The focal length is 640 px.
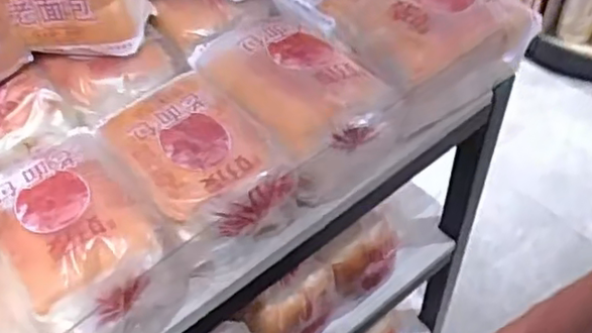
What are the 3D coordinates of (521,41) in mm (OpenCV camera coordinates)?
(263, -145, 761)

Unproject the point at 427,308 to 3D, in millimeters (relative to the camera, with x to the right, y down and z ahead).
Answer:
(282, 305, 1392)

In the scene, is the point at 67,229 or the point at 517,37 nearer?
the point at 67,229

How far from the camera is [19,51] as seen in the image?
0.680m

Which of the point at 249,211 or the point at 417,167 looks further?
the point at 417,167

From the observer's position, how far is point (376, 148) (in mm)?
705

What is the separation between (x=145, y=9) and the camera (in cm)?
71.6

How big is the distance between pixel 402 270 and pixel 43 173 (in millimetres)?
637

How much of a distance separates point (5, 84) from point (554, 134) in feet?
5.165

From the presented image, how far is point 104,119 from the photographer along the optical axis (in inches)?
26.75

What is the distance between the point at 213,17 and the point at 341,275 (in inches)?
15.43

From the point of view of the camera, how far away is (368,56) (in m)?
0.678

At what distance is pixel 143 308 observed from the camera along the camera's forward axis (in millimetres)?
591

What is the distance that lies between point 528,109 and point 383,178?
4.178 ft

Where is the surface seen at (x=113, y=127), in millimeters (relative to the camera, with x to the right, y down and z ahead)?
(-191, -41, 669)

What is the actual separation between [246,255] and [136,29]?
0.908 ft

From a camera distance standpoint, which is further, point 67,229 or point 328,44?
point 328,44

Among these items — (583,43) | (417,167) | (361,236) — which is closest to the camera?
(417,167)

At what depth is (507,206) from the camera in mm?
1748

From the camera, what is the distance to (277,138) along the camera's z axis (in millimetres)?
630

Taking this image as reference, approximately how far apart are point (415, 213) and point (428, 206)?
0.027m

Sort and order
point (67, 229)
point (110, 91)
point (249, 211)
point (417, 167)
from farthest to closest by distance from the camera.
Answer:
point (417, 167) > point (110, 91) > point (249, 211) > point (67, 229)

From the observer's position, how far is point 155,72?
2.292ft
